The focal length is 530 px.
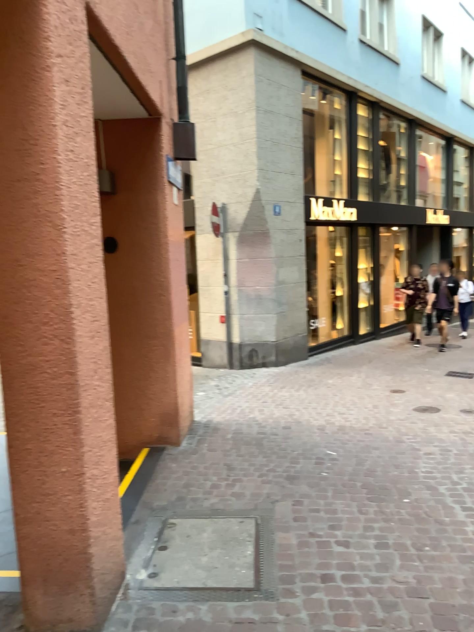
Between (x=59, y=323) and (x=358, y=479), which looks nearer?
(x=59, y=323)

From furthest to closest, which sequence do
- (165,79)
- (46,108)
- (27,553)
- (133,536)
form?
(165,79)
(133,536)
(27,553)
(46,108)

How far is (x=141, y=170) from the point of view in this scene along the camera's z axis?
4.27 meters

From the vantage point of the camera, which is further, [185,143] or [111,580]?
[185,143]

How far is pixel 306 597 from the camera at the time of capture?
2.34 m

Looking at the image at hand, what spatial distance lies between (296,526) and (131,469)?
1.34m

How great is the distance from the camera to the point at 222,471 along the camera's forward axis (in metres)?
3.88

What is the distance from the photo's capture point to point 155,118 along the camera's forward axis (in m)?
4.16

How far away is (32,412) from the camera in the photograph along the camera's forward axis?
2.01 metres

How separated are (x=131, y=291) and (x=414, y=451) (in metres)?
2.64

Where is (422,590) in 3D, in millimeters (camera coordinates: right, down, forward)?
(833, 1258, 2355)

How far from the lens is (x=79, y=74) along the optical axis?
1.87 metres

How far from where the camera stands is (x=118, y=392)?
14.4ft

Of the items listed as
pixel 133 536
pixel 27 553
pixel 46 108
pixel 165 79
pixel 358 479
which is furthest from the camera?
pixel 165 79

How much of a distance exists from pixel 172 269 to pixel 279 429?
5.79ft

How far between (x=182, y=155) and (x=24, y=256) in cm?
310

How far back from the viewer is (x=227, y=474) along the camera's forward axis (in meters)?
3.83

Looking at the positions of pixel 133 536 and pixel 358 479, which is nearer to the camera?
pixel 133 536

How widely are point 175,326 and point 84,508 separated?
2.70m

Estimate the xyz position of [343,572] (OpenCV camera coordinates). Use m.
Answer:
(0.51, 1.26, 2.51)

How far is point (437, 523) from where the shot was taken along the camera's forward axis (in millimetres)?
2990

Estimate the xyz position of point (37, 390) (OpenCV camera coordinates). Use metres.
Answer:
(-0.75, 0.31, 1.99)

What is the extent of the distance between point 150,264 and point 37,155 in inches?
101
